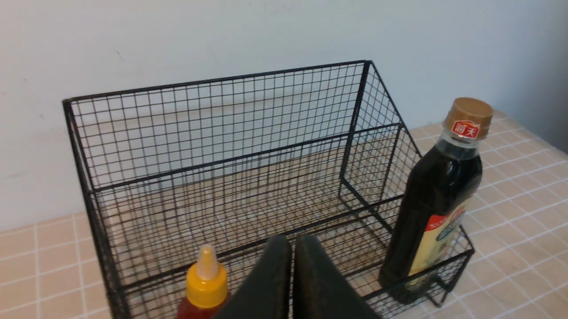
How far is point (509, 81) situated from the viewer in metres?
0.892

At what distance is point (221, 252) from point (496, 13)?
650 millimetres

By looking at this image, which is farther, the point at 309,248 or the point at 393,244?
the point at 393,244

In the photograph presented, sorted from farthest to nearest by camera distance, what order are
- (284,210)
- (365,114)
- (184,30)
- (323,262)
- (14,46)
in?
(365,114) > (284,210) > (184,30) > (14,46) > (323,262)

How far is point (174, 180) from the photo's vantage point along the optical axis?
642 millimetres

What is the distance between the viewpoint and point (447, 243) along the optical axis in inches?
18.13

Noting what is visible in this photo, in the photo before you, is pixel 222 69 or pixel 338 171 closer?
pixel 222 69

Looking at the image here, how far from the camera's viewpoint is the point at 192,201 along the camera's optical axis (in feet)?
2.087

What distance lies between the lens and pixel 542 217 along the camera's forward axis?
2.340 feet

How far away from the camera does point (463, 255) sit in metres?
0.469

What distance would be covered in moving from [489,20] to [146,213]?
0.689 meters

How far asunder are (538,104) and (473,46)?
1.235 feet

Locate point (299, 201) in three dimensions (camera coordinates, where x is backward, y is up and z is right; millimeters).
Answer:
(-664, -61, 23)

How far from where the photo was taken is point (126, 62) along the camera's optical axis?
1.577 ft

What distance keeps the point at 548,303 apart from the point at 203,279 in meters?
0.499

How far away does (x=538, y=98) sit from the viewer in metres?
0.992

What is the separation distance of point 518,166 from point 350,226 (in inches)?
17.76

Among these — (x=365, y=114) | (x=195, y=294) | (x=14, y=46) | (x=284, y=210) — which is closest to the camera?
(x=195, y=294)

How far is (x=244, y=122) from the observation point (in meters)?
0.612

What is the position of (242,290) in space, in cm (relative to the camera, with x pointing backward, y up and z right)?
(-8.4, -2.6, -0.9)

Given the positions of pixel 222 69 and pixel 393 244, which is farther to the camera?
pixel 222 69

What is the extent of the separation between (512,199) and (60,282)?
0.747 m

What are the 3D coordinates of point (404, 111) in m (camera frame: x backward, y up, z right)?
(-0.789, 0.104, 0.233)
